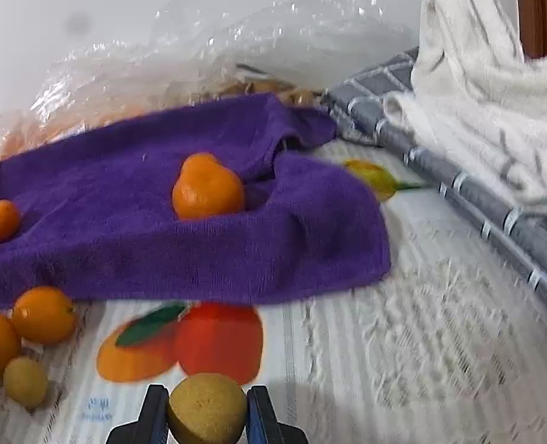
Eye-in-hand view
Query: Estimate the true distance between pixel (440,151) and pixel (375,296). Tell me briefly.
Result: Close to 11.5 cm.
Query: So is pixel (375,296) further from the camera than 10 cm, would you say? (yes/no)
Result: Yes
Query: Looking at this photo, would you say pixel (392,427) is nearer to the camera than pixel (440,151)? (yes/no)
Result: Yes
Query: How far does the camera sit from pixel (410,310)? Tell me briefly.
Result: 16.1 cm from the camera.
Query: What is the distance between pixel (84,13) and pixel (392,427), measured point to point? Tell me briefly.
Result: Around 52.9 cm, point to point.
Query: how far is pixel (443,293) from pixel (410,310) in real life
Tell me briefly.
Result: roughly 2.2 cm
